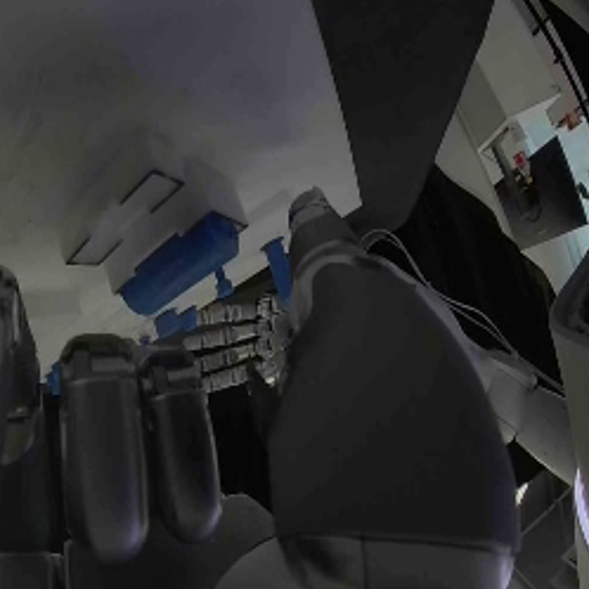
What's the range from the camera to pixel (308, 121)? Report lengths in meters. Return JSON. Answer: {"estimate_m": 0.147}
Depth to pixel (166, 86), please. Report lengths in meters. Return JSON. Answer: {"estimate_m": 0.083}
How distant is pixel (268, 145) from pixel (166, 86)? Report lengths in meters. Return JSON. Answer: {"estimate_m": 0.068}
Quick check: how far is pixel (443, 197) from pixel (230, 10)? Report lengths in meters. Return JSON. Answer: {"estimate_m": 1.450}
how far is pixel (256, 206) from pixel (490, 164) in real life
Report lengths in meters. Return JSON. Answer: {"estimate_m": 1.686}
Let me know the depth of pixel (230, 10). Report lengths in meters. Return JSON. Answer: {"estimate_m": 0.074}
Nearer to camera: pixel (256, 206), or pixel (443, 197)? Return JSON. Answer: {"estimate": "pixel (256, 206)"}
